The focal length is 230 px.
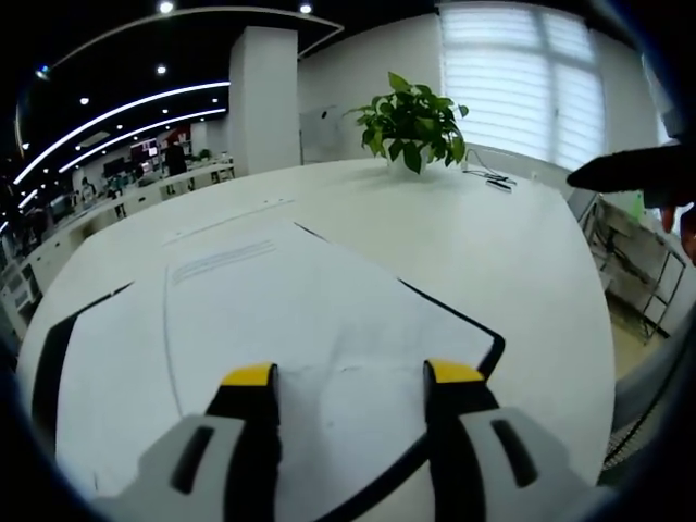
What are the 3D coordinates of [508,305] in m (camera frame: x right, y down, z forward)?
(0.144, 0.040, 0.170)

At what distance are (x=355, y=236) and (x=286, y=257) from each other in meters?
0.102

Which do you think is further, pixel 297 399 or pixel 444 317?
pixel 444 317

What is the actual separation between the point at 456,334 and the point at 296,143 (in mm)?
3039

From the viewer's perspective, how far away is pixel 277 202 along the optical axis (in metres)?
0.456

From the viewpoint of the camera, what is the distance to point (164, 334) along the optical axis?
12.9 cm

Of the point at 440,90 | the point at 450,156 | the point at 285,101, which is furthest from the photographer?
the point at 285,101

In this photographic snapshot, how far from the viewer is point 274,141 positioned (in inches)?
94.35

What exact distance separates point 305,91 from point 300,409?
168.90 inches

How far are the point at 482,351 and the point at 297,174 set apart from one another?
844 mm

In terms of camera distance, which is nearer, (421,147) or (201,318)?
(201,318)

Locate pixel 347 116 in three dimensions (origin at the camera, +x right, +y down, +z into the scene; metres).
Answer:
(-0.045, -1.939, 2.649)

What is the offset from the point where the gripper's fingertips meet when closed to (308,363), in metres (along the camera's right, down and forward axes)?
(-0.028, 0.000, 0.004)

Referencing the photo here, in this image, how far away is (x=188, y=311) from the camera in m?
0.153

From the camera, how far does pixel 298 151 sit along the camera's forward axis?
270.0cm

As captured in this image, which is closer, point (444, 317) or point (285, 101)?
point (444, 317)

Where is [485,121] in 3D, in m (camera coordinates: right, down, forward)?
(1.279, -1.325, 1.592)

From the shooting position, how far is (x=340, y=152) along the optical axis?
9.730 feet

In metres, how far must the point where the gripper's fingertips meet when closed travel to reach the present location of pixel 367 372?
0.006

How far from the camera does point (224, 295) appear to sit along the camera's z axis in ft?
0.571

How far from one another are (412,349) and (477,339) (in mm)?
47

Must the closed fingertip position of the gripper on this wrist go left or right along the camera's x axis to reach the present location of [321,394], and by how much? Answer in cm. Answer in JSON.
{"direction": "left", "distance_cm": 1.9}

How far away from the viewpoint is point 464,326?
14.0cm

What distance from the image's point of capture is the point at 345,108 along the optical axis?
2.688 meters

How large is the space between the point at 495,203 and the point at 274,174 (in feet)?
2.639

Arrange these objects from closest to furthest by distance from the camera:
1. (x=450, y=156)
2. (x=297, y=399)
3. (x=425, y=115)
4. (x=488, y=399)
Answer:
(x=488, y=399), (x=297, y=399), (x=425, y=115), (x=450, y=156)

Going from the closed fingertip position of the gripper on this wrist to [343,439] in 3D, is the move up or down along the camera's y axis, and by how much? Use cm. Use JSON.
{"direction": "down", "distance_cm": 2.3}
